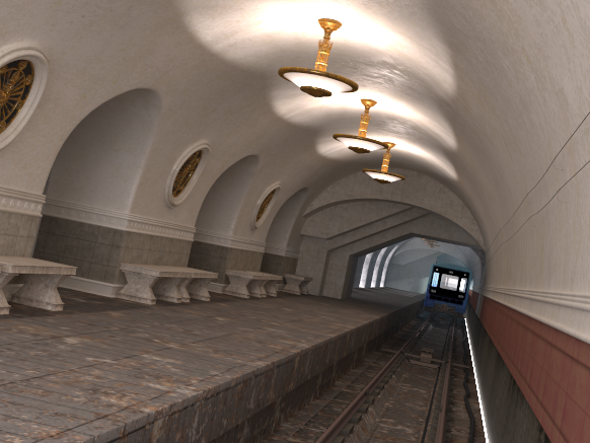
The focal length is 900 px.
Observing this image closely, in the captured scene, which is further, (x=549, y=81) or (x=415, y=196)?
(x=415, y=196)

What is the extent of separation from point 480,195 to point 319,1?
8743 millimetres

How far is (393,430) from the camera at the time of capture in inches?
525

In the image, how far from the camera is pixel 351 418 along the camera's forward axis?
12598 millimetres

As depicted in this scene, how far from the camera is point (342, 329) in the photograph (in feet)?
50.5

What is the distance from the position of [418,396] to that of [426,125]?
5331 mm

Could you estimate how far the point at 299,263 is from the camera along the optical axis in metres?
27.1

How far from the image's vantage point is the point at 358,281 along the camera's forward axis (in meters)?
44.3

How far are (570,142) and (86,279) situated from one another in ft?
29.5

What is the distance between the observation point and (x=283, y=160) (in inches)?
767

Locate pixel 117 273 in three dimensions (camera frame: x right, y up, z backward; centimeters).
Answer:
(-256, -74, -1325)

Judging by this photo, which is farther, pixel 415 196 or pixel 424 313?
pixel 424 313

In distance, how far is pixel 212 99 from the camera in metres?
13.5

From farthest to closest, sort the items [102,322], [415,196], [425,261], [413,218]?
1. [425,261]
2. [413,218]
3. [415,196]
4. [102,322]

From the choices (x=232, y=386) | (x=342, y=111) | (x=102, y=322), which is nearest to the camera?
(x=232, y=386)

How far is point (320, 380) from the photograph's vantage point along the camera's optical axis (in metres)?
14.4

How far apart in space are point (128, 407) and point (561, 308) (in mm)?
2946

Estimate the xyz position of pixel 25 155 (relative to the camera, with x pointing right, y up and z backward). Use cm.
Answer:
(-290, 72, -993)

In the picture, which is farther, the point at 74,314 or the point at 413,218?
the point at 413,218

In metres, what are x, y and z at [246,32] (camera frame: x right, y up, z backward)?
(-0.61, 2.41, -11.46)

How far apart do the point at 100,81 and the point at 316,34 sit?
115 inches

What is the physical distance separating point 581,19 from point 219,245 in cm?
1510

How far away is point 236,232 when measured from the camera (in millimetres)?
19443
